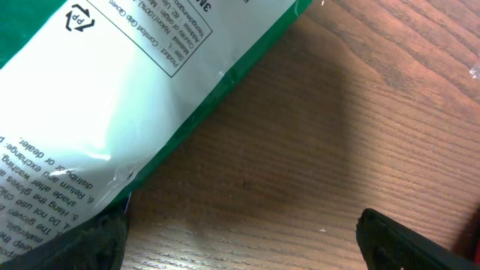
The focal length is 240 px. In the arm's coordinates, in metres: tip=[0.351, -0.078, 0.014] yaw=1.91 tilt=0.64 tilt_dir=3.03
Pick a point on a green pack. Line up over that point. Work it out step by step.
Green pack: at (112, 97)
Where the gripper would land: (227, 212)
Gap right in the picture ≈ -0.044 m
Gap up in the picture ≈ 0.042 m
Picture right, in the arm's axes = (cos(yaw), sin(yaw)) = (cos(1.91), sin(1.91)) = (-0.333, 0.943)
Picture up, in the arm's axes = (-sin(yaw), cos(yaw)) = (-0.943, -0.333)
Move = gap right × picture right + gap up × picture up = -0.044 × (-0.333, 0.943) + 0.042 × (-0.943, -0.333) = (-0.025, -0.055) m
New position = tip + move = (0.351, -0.078) + (-0.025, -0.055) = (0.326, -0.133) m
Length of the move = √((-0.025)² + (-0.055)²) = 0.060 m
Lined up before moving (within 0.02 m)? 0.060 ≥ 0.02, so no
